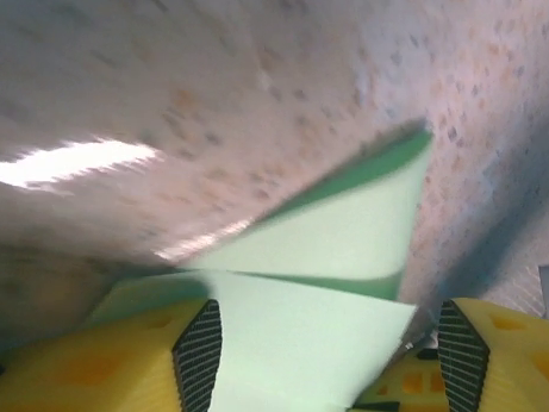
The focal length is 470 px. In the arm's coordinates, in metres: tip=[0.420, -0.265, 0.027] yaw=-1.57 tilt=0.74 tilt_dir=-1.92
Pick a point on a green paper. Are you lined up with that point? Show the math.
Green paper: pixel (341, 236)
Spot straight below the gripper: (280, 265)
Error right in the picture ≈ 0.017 m
Error up in the picture ≈ -0.003 m
Picture right, in the arm's axes = (cos(yaw), sin(yaw)) = (cos(-1.57), sin(-1.57)) = (0.001, -1.000)
Picture up, in the arm's axes = (-sin(yaw), cos(yaw)) = (1.000, 0.001)
Move = error right × picture right + error up × picture up = 0.017 × (0.001, -1.000) + (-0.003) × (1.000, 0.001) = (-0.003, -0.017) m
Target = tip + move = (0.420, -0.265) + (-0.003, -0.017) = (0.417, -0.282) m
Distance to move = √((-0.003)² + (-0.017)²) = 0.017 m
Lined up (within 0.02 m)? 0.017 < 0.02, so yes
